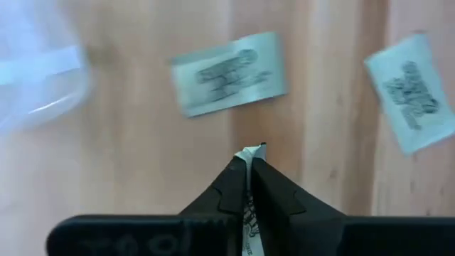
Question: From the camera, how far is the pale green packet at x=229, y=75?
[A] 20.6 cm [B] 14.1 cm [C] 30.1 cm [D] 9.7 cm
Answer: B

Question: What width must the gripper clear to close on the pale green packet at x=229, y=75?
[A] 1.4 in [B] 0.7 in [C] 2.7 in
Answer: A

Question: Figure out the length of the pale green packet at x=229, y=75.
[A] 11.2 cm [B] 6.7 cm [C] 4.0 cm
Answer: B

